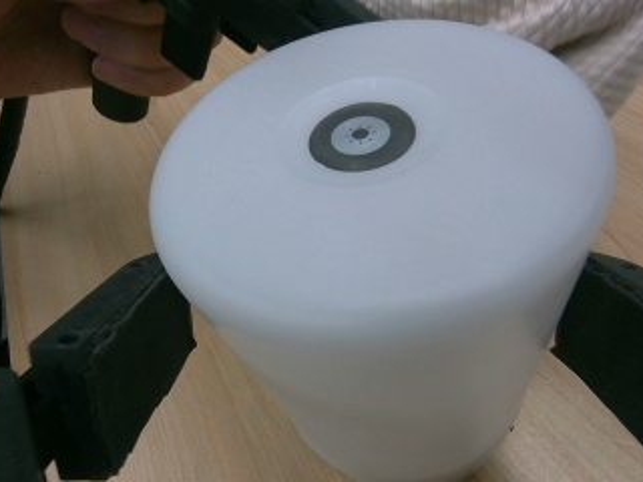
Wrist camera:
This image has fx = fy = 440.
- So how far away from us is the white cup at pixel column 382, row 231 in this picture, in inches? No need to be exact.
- Around 2 in.
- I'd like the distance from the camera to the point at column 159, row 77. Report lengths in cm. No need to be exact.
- The point at column 159, row 77 sits about 17 cm away.
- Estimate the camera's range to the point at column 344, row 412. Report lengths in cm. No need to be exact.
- 7 cm.
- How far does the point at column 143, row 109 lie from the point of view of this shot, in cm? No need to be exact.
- Around 20 cm.
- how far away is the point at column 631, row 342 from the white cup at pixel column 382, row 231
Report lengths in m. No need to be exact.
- It's about 0.05 m.
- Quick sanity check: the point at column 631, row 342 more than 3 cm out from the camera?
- yes
